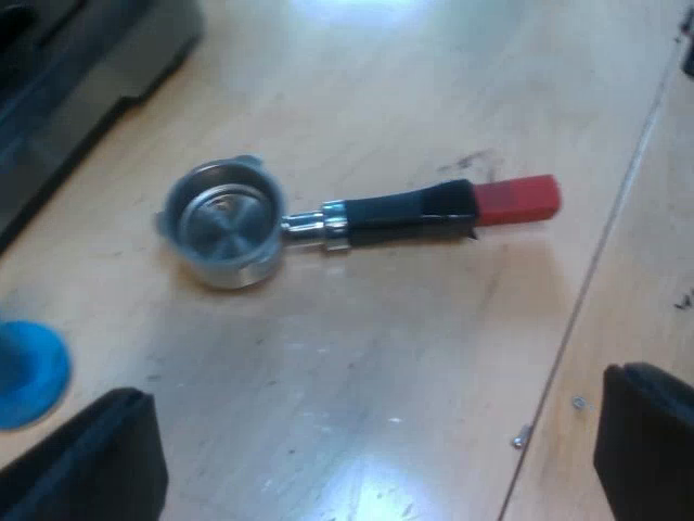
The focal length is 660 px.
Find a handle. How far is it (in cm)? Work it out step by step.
Position in the image: (441, 211)
Opposite edges: (346, 218), (476, 207)
Apparent size = sqrt((476 - 346)^2 + (218 - 207)^2) = 130 px
True size: about 6.8 cm
Depth = focal length * true size / apparent size = 660 * 6.8 / 130 = 34.5 cm
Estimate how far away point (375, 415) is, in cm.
32.0
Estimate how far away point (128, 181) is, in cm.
36.5
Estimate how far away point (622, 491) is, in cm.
11.2
